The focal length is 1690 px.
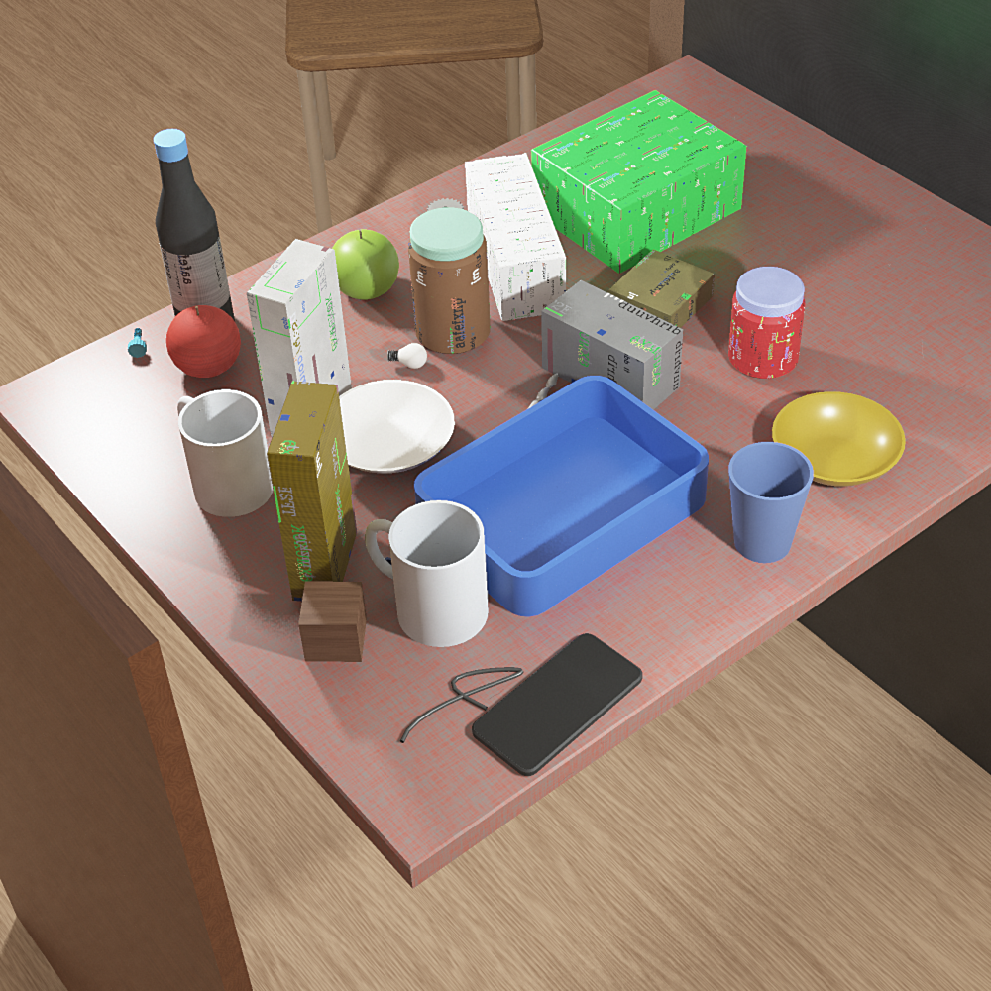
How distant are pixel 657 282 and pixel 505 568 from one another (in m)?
0.443

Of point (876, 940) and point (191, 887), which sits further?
point (876, 940)

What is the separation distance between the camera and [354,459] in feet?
5.295

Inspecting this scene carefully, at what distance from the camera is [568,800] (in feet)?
7.639

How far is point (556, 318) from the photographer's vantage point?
5.405 ft

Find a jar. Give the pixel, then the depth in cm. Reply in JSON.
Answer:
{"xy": [766, 322], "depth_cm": 163.1}

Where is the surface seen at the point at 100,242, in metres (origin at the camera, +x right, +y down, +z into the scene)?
(-0.763, -0.489, 3.270)

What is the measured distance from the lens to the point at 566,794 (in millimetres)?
2335

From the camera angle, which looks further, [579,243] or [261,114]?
[261,114]

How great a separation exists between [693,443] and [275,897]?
101.3 cm

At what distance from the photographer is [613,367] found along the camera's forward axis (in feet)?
5.352

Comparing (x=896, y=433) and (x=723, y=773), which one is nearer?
(x=896, y=433)

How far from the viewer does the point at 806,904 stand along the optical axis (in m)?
2.202

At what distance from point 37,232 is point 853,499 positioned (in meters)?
2.186

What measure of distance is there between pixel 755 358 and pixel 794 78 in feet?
1.609

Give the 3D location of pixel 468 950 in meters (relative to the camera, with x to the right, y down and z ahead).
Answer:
(-0.035, 0.584, 2.171)

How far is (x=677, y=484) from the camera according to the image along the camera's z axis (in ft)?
4.968

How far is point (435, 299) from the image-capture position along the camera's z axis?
65.94 inches
